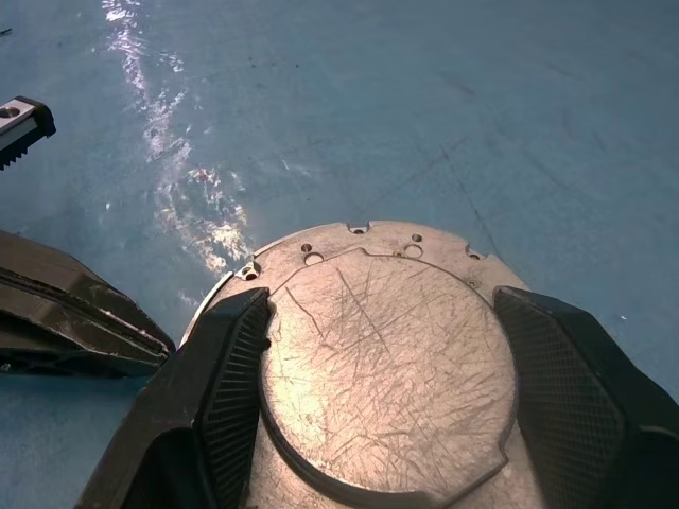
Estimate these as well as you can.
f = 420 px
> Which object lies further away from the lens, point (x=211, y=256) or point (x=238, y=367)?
Point (x=211, y=256).
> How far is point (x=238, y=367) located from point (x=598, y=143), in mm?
206 mm.
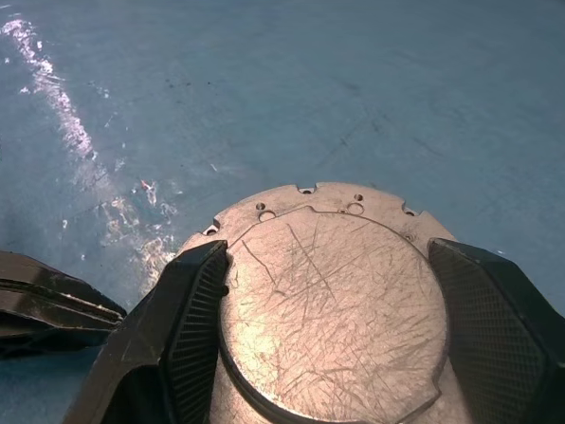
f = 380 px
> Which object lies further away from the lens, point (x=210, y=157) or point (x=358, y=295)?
Point (x=210, y=157).
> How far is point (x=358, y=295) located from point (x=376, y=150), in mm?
137 mm.
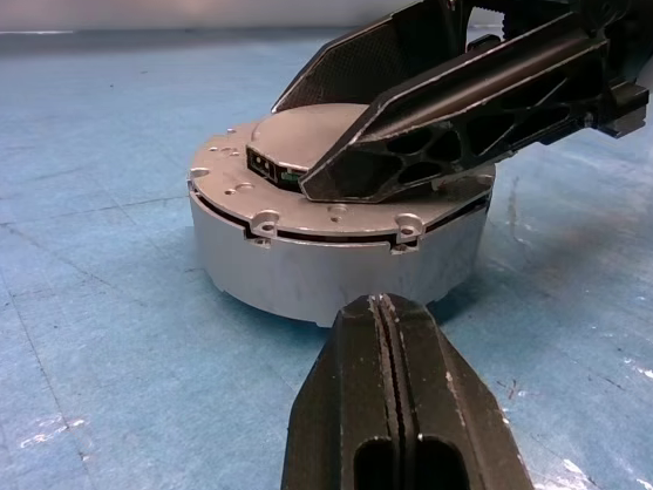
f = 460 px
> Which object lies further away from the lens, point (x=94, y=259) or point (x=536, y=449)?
Point (x=94, y=259).
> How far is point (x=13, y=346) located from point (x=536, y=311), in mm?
162 mm.
